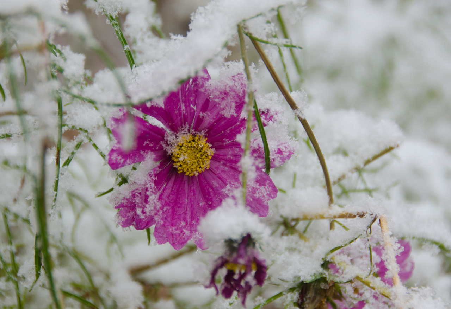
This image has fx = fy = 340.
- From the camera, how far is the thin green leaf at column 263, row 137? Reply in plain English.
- In camera coordinates, the thin green leaf at column 263, row 137 has a depth of 12.2 centimetres.
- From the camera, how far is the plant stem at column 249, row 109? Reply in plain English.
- In camera coordinates, the plant stem at column 249, row 109 has a depth of 10.9 centimetres.
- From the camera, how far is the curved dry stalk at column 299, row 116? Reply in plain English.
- In camera coordinates, the curved dry stalk at column 299, row 116 has a depth of 12.2 centimetres.
